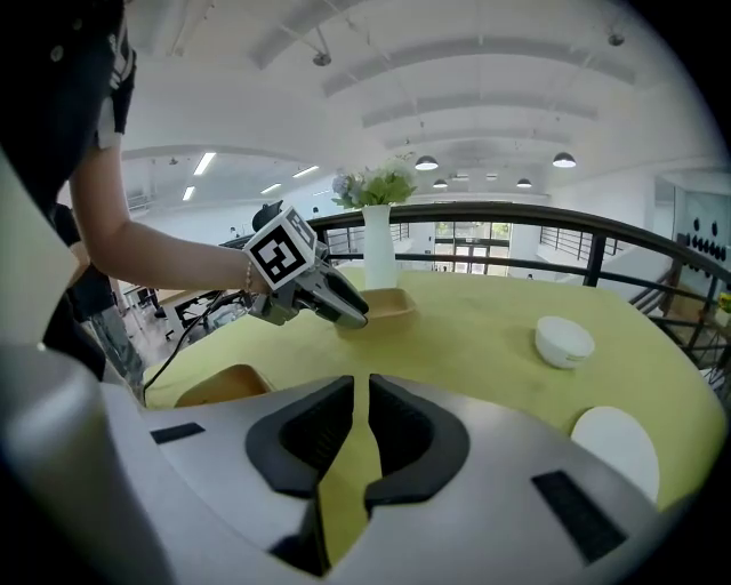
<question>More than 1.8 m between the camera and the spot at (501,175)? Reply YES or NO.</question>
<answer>YES</answer>
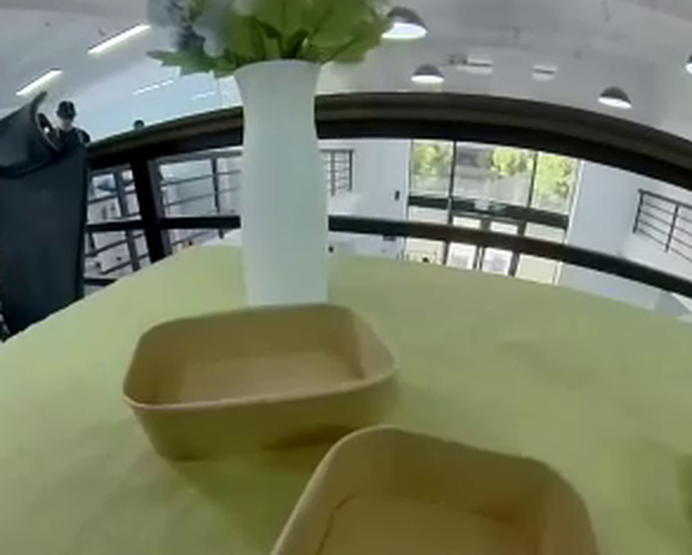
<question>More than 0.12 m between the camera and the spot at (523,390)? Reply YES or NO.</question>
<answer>YES</answer>
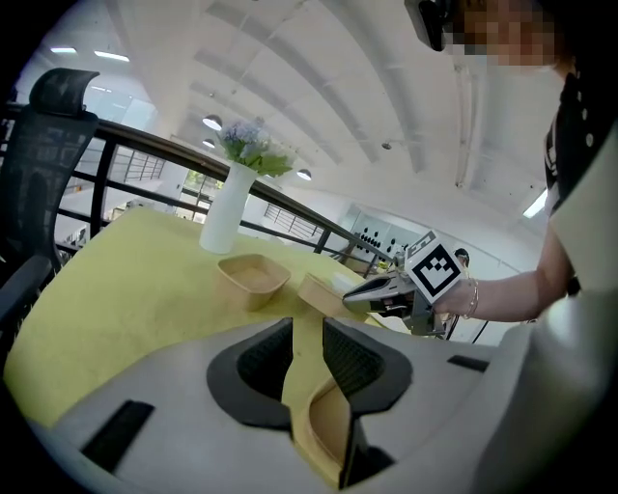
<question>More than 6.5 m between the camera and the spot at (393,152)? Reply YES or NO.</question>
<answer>NO</answer>
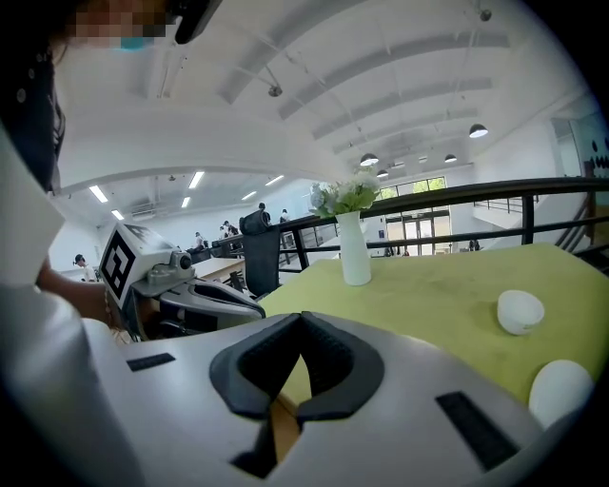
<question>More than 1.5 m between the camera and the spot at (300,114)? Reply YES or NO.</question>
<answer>YES</answer>
